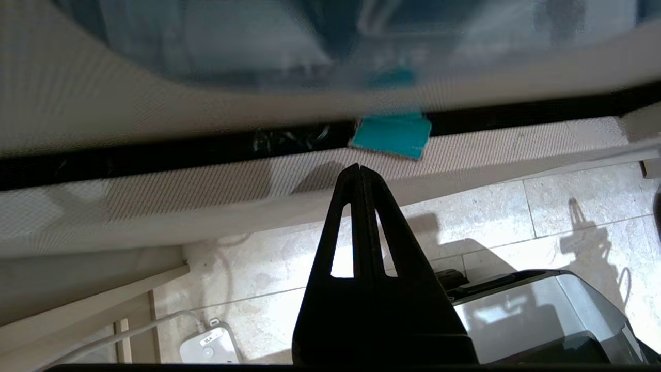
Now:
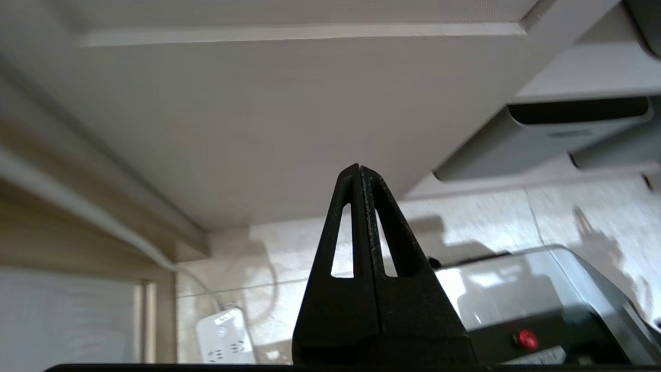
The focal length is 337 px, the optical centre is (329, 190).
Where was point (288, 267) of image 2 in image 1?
[276, 277]
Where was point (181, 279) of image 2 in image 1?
[159, 298]
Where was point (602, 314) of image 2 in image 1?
[600, 339]
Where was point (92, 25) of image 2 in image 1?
out of view
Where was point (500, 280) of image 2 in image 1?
[505, 314]
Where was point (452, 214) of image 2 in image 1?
[447, 211]
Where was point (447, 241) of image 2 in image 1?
[442, 240]
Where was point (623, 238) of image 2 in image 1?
[614, 230]
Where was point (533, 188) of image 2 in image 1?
[531, 180]
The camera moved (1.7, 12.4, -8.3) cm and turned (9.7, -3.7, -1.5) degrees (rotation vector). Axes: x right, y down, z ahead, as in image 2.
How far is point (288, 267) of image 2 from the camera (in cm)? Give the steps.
In image 1: (276, 277)
Lens distortion: small
Corrected for the turn = (276, 277) rotated by (-9.7, 3.7, 1.5) degrees = (292, 339)
Disparity in y = 339 - 267 = 72 px
Pixels from centre = 339 - 190 = 149 px
Depth = (focal length × move down - pixels from centre × move ahead) / disparity = (337 × 12.4 - 149 × (-8.3)) / 72 = (4178.8 - (-1236.7)) / 72 = 5415.5 / 72 = 75.2 cm
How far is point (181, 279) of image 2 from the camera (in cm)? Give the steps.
In image 1: (159, 298)
Lens distortion: small
Corrected for the turn = (159, 298) rotated by (-9.7, 3.7, 1.5) degrees = (171, 356)
Disparity in y = 356 - 279 = 77 px
Pixels from centre = 356 - 190 = 166 px
Depth = (focal length × move down - pixels from centre × move ahead) / disparity = (337 × 12.4 - 166 × (-8.3)) / 77 = (4178.8 - (-1377.8)) / 77 = 5556.6 / 77 = 72.2 cm
